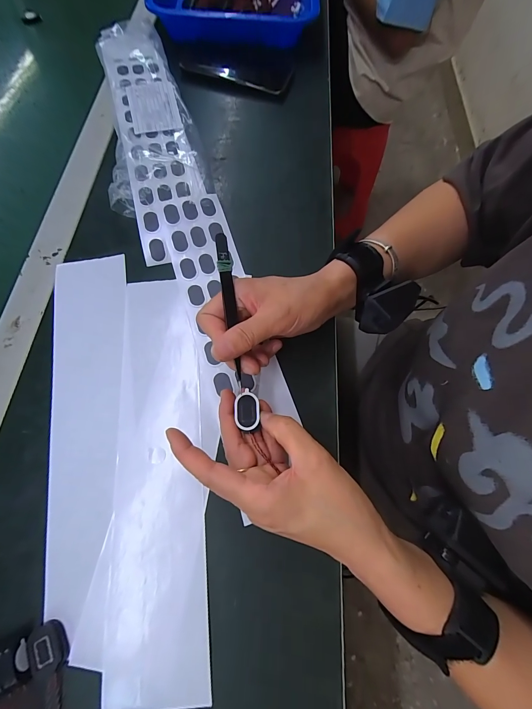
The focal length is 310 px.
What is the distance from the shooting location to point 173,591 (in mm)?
229

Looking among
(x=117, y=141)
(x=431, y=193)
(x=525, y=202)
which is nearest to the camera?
(x=525, y=202)

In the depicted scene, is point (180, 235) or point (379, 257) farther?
point (180, 235)

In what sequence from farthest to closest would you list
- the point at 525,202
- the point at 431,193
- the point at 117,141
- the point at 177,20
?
the point at 177,20 > the point at 117,141 > the point at 431,193 > the point at 525,202

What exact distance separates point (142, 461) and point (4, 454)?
11.8 cm

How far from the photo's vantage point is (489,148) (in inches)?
11.34

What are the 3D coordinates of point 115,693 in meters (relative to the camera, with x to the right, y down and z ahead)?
(-0.104, 0.232, 0.209)

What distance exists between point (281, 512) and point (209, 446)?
9.3 cm

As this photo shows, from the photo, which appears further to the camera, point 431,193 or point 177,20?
point 177,20

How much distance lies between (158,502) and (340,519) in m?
0.147

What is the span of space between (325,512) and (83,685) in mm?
206

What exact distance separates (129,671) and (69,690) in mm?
40

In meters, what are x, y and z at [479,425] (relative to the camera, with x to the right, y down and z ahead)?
(0.159, 0.053, 0.240)

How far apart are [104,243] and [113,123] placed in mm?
183

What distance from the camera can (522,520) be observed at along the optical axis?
0.692 ft

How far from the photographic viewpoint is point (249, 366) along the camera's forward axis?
0.248 m

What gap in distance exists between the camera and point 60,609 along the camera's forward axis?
0.726 feet

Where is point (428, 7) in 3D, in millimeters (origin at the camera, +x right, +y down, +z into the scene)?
(330, -716, 631)

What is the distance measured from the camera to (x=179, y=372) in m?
0.291

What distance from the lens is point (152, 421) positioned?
27.3cm

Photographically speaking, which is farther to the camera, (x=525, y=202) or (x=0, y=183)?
(x=0, y=183)

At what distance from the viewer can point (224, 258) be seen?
0.250 metres

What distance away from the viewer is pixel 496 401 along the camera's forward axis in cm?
23.1
